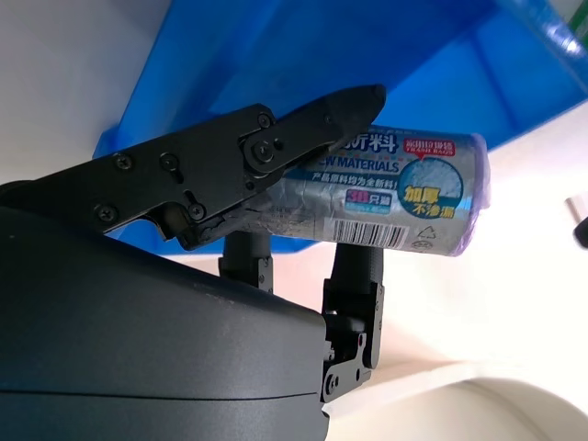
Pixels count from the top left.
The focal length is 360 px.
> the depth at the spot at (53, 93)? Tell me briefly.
18.6 cm or so.
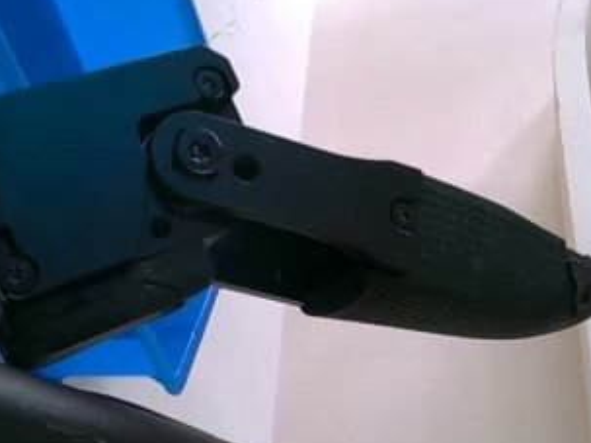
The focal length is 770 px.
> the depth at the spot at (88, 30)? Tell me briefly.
34.7 cm or so.
